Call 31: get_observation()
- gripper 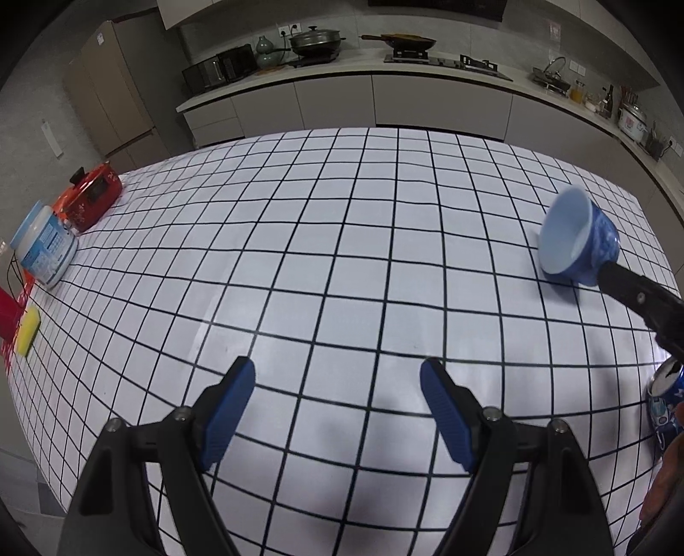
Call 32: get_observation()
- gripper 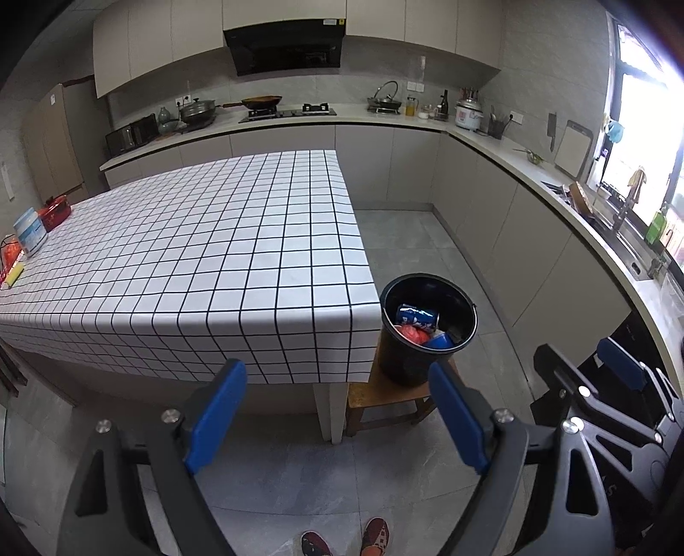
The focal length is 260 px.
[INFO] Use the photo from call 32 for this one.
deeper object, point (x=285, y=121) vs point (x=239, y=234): point (x=285, y=121)
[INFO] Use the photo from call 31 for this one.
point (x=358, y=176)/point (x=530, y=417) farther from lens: point (x=358, y=176)
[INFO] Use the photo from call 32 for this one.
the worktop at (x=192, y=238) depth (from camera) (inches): 17
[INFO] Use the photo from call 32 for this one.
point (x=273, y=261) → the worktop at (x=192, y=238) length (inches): 7
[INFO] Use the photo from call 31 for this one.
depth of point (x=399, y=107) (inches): 44
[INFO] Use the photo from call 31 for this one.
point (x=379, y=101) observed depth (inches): 44
